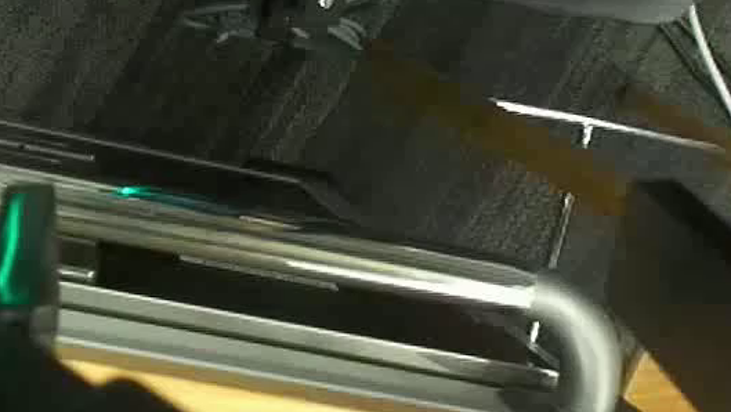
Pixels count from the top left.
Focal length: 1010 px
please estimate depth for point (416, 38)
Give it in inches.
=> around 52.8 in
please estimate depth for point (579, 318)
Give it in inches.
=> around 17.0 in
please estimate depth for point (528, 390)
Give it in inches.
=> around 17.4 in
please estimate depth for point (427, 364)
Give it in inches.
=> around 17.1 in
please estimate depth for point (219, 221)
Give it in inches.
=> around 15.7 in
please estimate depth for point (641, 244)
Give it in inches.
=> around 6.4 in
